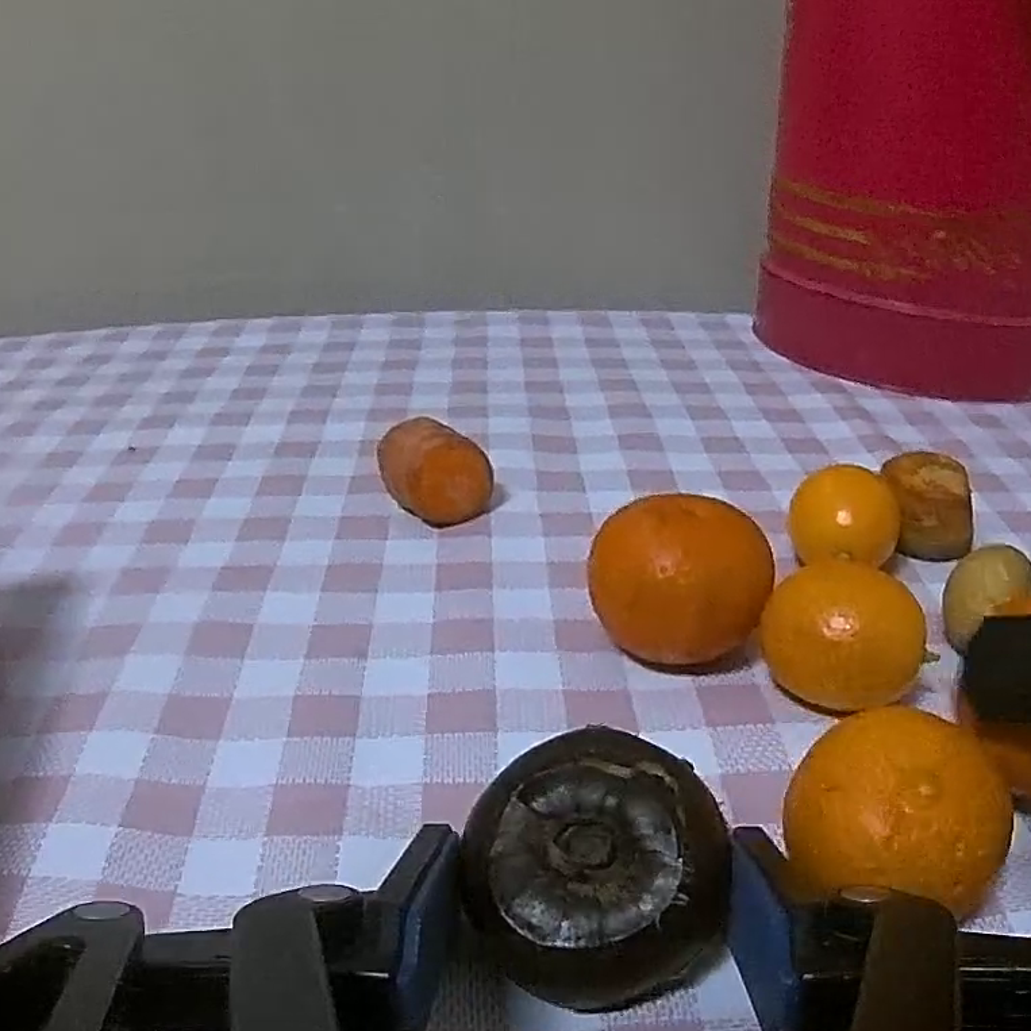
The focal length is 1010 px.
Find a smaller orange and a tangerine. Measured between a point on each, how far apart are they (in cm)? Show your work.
Smaller orange: at (846, 511), depth ≈ 25.6 cm
Tangerine: at (680, 572), depth ≈ 21.4 cm
Gap in the image plane ≈ 5.0 cm
Depth gap = 25.6 - 21.4 = 4.2 cm
Straight-line distance = √(gap in the image plane² + depth gap²) = √(5.0² + 4.2²) = 6.5 cm
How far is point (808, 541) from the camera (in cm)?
26.1
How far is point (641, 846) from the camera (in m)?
0.136
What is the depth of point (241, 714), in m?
0.210
